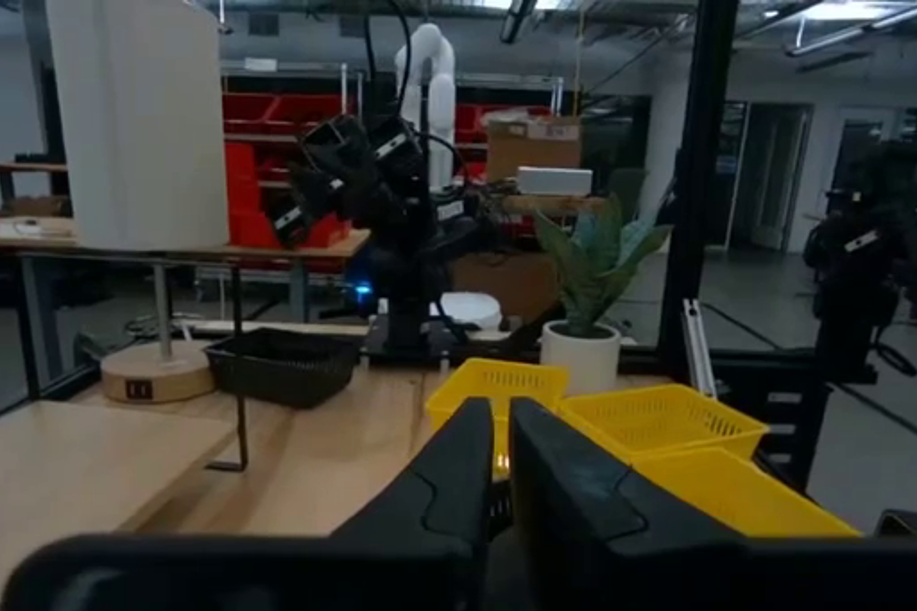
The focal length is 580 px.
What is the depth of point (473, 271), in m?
2.485
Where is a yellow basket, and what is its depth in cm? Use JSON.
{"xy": [493, 378], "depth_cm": 63.6}
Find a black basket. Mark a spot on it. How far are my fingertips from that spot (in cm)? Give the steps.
Where the fingertips would meet: pixel (509, 430), depth ≈ 11.0 cm
Black basket: pixel (285, 368), depth ≈ 63.6 cm
Forward = object depth − fingertip depth = 63.6 − 11.0 = 52.6 cm
Right of the fingertips ≈ -19.6 cm
Down from the fingertips ≈ 2.4 cm
Straight-line distance = √(forward² + right² + down²) = √(52.6² + (-19.6)² + 2.4²) = 56.2 cm
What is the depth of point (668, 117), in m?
4.590
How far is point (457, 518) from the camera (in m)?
0.062
